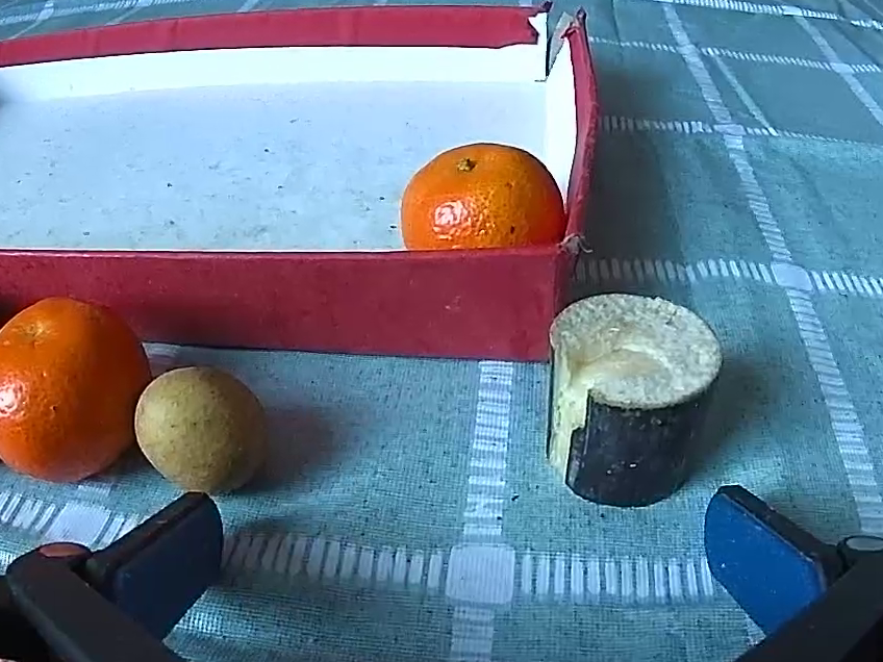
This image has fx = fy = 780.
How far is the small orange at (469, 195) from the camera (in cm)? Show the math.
True span: about 4.1 cm
Edge pixels: (402, 198), (559, 193)
Span in the image = sqrt((559 - 402)^2 + (198 - 193)^2) = 157 px
Depth = focal length * true span / span in the image = 780 * 4.1 / 157 = 20.4 cm
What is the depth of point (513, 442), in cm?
17.2
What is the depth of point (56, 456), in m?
0.149
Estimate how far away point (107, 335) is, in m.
0.160
